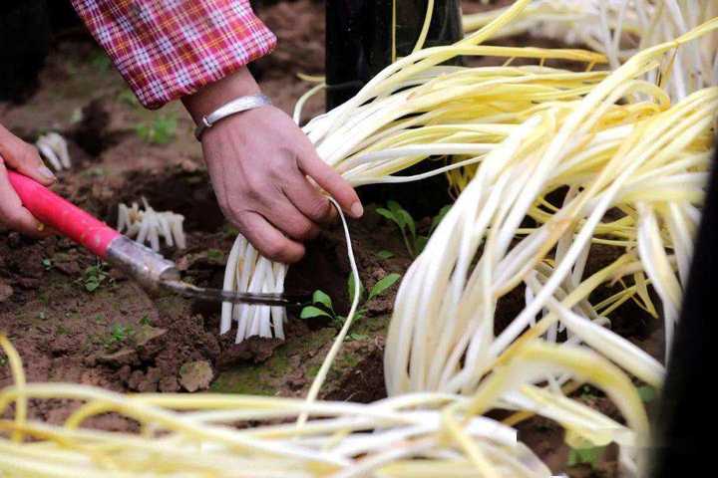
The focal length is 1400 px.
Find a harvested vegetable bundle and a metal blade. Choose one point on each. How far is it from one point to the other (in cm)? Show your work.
Harvested vegetable bundle: at (555, 286), depth ≈ 106.7 cm
Metal blade: at (236, 295), depth ≈ 118.0 cm
Offset across the image ≈ 25.4 cm
Depth offset = 118.0 − 106.7 = 11.3 cm
Total distance = √(offset across the image² + depth offset²) = √(25.4² + 11.3²) = 27.8 cm
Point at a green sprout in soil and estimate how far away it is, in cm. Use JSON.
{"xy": [328, 307], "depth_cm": 125.7}
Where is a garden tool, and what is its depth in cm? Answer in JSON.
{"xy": [128, 249], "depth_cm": 118.3}
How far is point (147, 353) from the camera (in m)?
1.224
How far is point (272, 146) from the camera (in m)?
1.239
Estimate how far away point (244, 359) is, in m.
1.215
